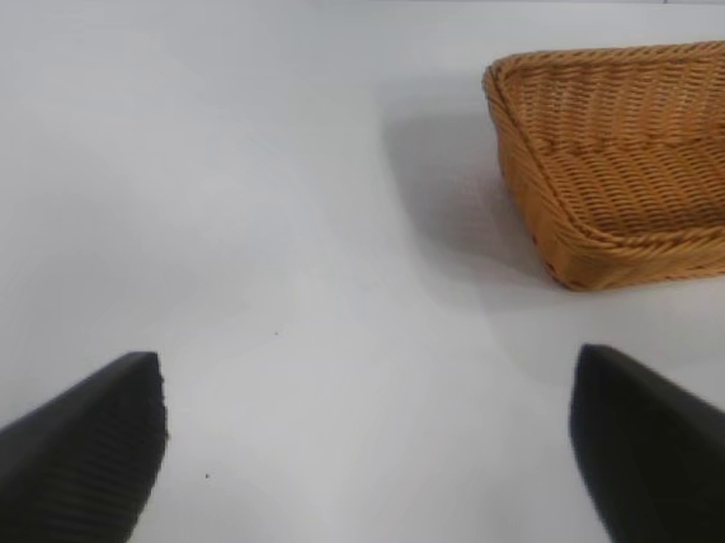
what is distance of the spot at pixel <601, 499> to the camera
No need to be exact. That's 11 centimetres.
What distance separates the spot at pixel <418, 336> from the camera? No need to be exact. It's roughly 42 centimetres from the lens.
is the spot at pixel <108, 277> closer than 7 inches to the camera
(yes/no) no
